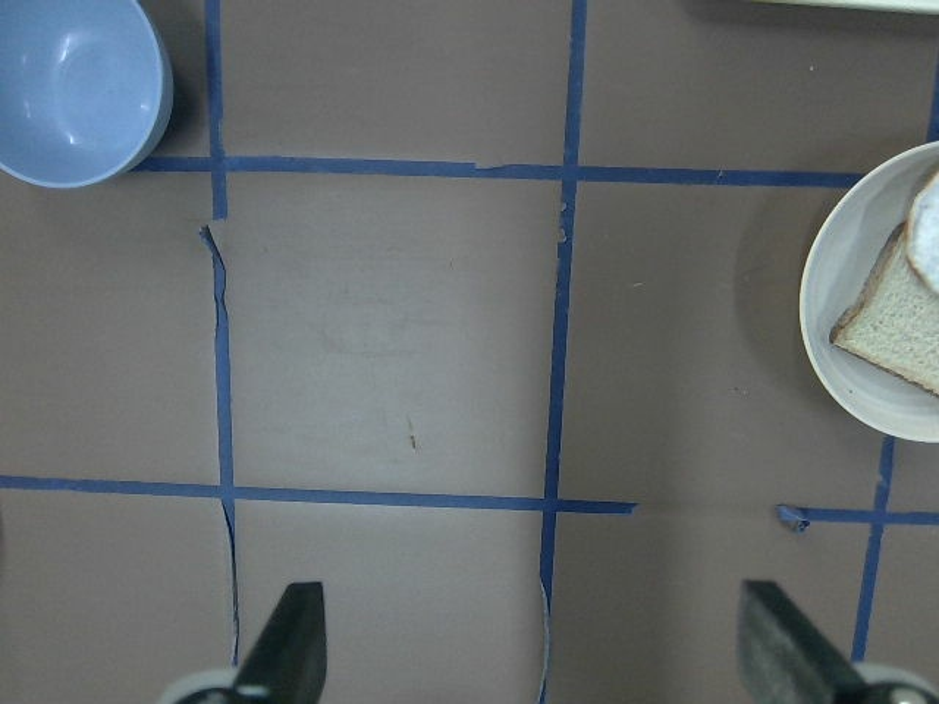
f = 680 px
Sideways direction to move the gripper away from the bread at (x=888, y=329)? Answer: Left.
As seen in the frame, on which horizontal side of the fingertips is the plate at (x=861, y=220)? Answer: Right.
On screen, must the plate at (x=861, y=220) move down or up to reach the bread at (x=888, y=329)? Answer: Down.
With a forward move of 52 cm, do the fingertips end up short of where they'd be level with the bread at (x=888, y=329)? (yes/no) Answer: No.
